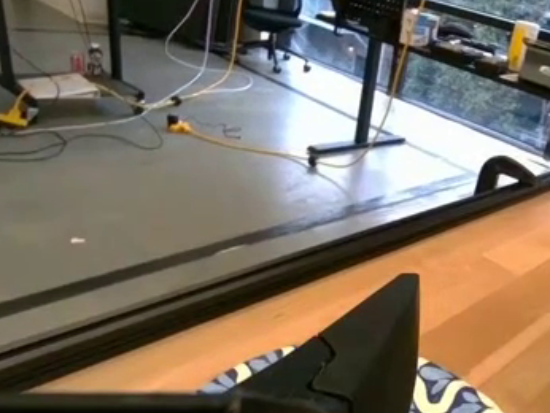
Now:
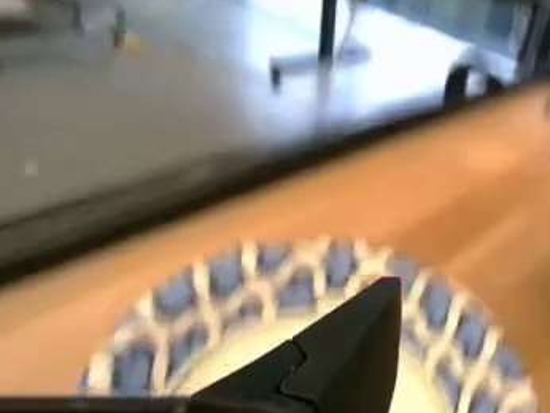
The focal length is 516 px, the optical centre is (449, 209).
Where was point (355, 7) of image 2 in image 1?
[390, 102]
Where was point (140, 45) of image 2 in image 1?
[191, 127]
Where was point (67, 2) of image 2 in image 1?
[131, 88]
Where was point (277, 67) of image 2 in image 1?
[314, 152]
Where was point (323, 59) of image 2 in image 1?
[358, 146]
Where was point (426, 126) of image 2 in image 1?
[456, 220]
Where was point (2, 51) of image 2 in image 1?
[66, 131]
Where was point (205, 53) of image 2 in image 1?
[249, 137]
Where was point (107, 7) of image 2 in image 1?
[166, 93]
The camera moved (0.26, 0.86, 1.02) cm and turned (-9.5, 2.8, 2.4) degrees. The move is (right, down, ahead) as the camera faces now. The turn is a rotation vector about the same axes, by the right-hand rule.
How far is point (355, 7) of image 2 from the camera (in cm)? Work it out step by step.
In image 1: (390, 102)
Lens distortion: small
Corrected for the turn = (390, 102) rotated by (9.5, -2.8, -2.4) degrees = (354, 11)
Disparity in y = 11 − 7 = 4 px, too small to triangulate
Estimated depth ≈ 347.3 cm
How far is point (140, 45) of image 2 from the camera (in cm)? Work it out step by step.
In image 1: (191, 127)
Lens distortion: small
Corrected for the turn = (191, 127) rotated by (9.5, -2.8, -2.4) degrees = (142, 45)
Disparity in x = 142 − 140 = 2 px, too small to triangulate
Estimated depth ≈ 253.5 cm
